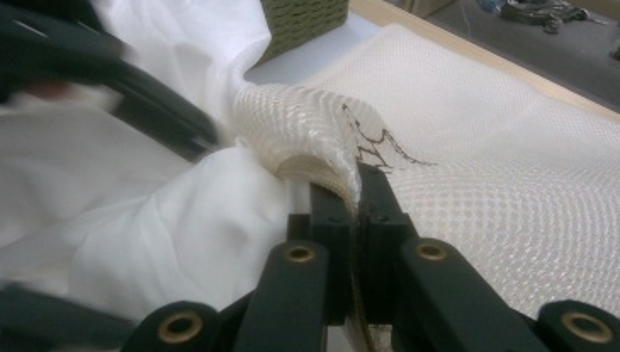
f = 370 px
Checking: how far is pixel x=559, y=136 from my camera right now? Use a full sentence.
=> In this image, the depth of pixel x=559, y=136 is roughly 0.330 metres.
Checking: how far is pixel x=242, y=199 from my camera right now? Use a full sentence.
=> In this image, the depth of pixel x=242, y=199 is roughly 0.106 metres.
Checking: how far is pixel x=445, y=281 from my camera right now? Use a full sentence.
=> In this image, the depth of pixel x=445, y=281 is roughly 0.062 metres.
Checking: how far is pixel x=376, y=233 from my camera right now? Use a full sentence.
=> In this image, the depth of pixel x=376, y=233 is roughly 0.076 metres.
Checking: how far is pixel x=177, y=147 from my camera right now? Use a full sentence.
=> In this image, the depth of pixel x=177, y=147 is roughly 0.146 metres.
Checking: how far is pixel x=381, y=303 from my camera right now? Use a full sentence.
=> In this image, the depth of pixel x=381, y=303 is roughly 0.080 metres.
